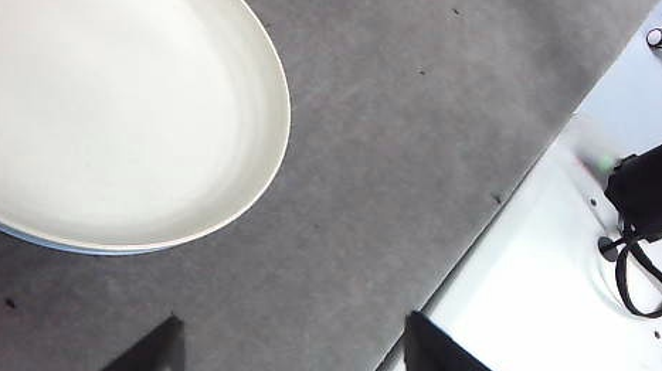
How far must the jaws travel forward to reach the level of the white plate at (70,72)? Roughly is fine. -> 23 centimetres
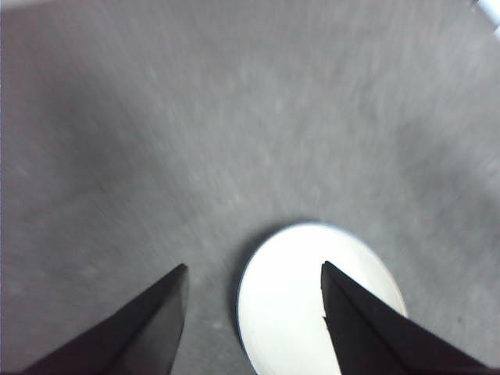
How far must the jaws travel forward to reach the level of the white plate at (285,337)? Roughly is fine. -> 20 centimetres
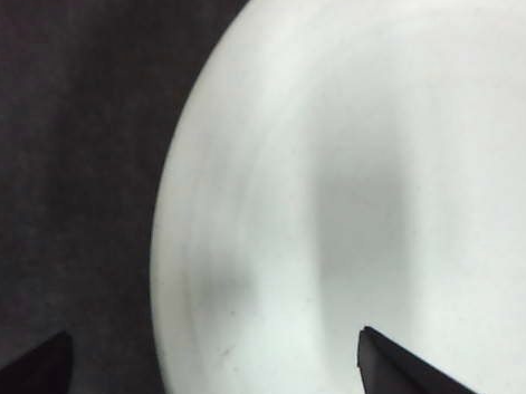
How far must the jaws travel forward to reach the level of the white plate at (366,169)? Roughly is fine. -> 4 centimetres
